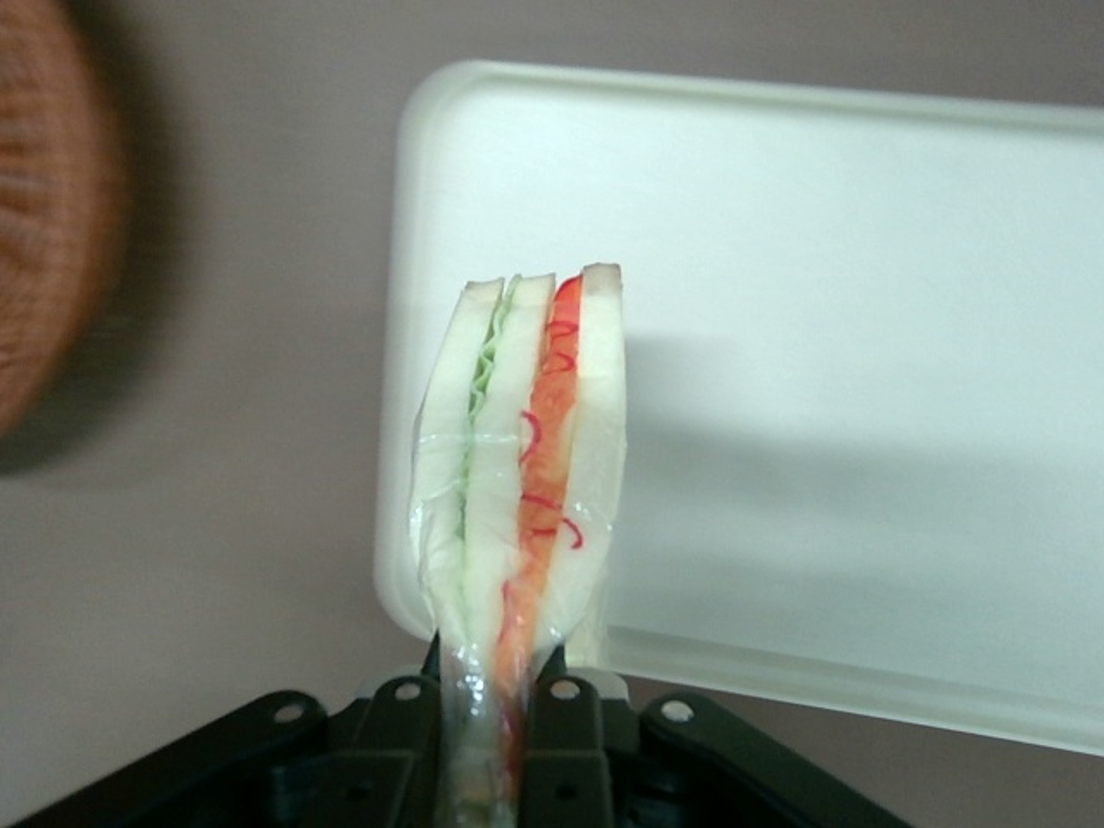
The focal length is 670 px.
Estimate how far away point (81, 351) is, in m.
0.33
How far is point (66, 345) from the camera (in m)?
0.28
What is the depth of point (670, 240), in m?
0.28
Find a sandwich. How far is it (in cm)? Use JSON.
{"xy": [523, 502], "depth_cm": 12.8}
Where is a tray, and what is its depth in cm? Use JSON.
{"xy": [828, 347], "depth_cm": 28.5}
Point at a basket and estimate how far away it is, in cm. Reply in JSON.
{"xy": [45, 207], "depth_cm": 28.5}
